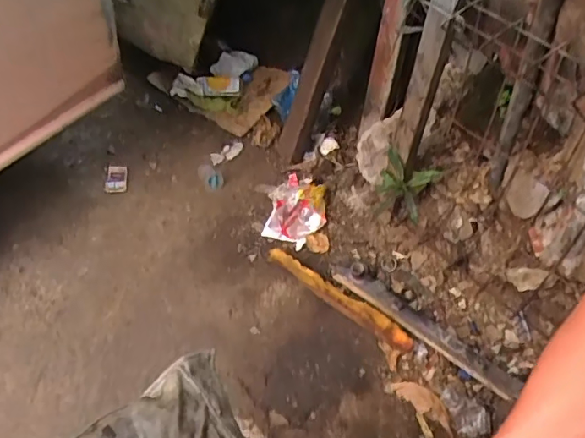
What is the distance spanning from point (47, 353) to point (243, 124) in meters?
0.895

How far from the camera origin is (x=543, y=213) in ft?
3.514

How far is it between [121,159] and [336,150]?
2.102ft

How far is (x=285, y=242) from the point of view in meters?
1.389

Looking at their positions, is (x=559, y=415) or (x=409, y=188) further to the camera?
(x=409, y=188)

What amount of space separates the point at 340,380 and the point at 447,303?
31.2cm

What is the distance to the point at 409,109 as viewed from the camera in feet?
3.544

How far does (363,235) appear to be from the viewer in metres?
1.366

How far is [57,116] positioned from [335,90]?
939 millimetres

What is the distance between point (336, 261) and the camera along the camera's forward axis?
133.0cm

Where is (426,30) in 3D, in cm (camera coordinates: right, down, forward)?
(24.9, -35.1, 95.4)

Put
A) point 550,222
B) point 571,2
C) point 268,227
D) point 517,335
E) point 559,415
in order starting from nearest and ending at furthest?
1. point 559,415
2. point 571,2
3. point 550,222
4. point 517,335
5. point 268,227

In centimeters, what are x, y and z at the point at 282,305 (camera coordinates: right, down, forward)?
(-2.4, 21.5, 128.7)

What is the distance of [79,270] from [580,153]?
1165 millimetres

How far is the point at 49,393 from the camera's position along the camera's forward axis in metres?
1.110

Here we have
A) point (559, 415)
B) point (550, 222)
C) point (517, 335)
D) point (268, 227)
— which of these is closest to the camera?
point (559, 415)

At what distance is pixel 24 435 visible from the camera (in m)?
1.134

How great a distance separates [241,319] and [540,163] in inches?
29.73

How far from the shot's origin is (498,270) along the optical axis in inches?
47.01

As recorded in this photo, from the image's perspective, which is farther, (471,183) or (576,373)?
(471,183)

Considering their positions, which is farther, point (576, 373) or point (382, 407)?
point (382, 407)

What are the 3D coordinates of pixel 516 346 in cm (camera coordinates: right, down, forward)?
(51.3, 29.2, 118.5)

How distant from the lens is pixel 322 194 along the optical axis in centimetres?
143.3
